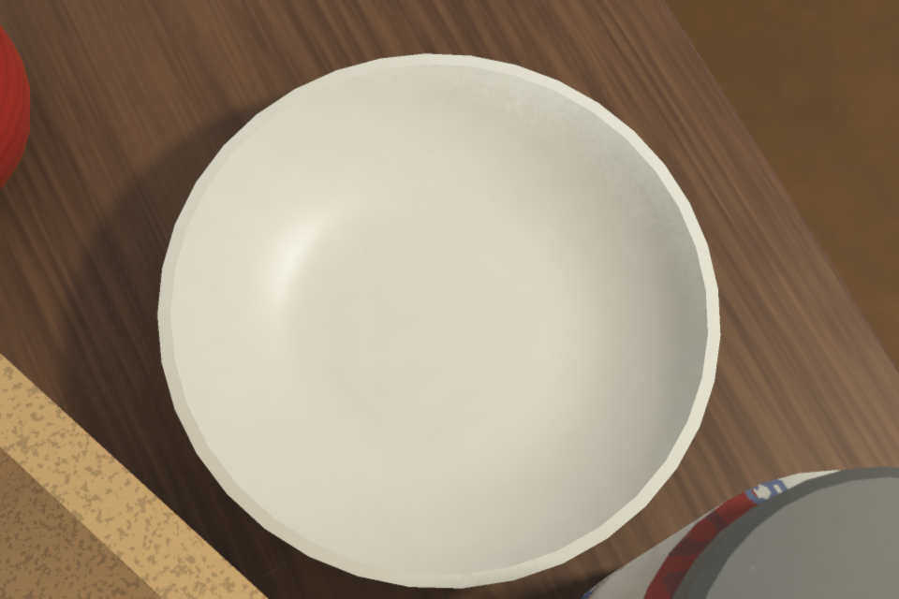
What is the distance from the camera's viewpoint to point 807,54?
1061 millimetres

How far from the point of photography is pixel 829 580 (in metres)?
0.175

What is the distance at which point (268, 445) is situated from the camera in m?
0.298

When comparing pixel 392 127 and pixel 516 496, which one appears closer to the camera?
pixel 516 496

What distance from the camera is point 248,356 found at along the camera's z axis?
308mm

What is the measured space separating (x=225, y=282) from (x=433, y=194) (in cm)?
6.0

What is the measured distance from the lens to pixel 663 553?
20.3cm

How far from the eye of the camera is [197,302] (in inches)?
11.83

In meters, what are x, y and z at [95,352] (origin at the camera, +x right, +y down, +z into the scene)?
(-0.090, 0.013, 0.317)

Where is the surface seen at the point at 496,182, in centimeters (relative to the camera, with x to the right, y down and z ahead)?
(1.2, -3.1, 33.0)

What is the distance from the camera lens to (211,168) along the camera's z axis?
0.304 meters

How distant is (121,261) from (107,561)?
0.254 ft

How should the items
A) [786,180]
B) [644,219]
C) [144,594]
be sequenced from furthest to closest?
[786,180]
[644,219]
[144,594]

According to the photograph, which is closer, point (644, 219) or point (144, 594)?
point (144, 594)

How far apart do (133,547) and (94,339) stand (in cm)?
10.1

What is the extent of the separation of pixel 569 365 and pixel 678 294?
0.109ft

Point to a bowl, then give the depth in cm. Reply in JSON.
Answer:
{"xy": [438, 321], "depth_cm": 32.0}

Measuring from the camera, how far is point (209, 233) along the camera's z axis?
1.001 ft
